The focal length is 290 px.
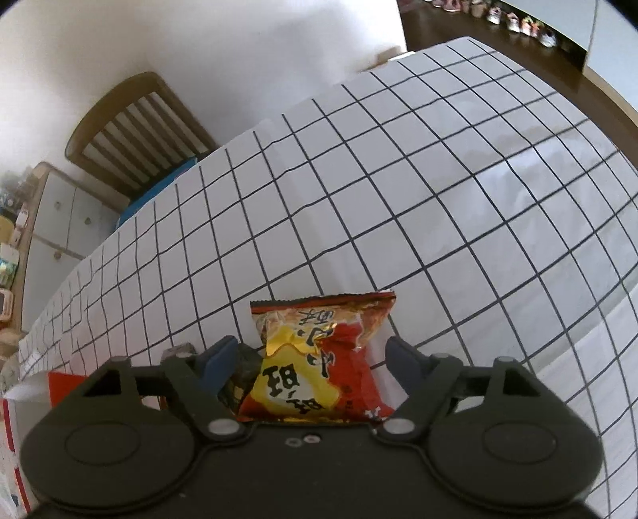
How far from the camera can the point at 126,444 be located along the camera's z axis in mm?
43

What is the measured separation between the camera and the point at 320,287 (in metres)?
0.220

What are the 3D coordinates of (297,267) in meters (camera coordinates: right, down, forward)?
(-0.012, -0.004, 0.231)

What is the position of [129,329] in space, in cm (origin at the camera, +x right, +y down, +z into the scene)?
(-20.1, 6.3, 27.8)

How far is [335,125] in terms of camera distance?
0.265 meters

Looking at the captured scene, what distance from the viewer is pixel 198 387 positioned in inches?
2.80

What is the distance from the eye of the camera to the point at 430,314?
188 millimetres

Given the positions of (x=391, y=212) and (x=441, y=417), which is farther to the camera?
(x=391, y=212)

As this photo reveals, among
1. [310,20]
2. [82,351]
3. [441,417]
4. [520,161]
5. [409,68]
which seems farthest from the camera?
[310,20]

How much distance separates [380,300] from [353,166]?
13.0 cm

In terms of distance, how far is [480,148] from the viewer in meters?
0.209

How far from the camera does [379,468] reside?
0.148ft

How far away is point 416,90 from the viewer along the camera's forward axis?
9.76 inches

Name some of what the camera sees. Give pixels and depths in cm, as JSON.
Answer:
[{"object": "red-and-yellow bag", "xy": [319, 359], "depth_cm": 14.0}, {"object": "checked tablecloth", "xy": [438, 208], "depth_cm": 20.7}]

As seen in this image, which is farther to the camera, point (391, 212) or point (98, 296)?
point (98, 296)

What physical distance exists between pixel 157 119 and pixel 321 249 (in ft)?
2.569

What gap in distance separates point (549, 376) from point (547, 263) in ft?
0.263

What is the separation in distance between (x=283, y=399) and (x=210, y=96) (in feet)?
3.063
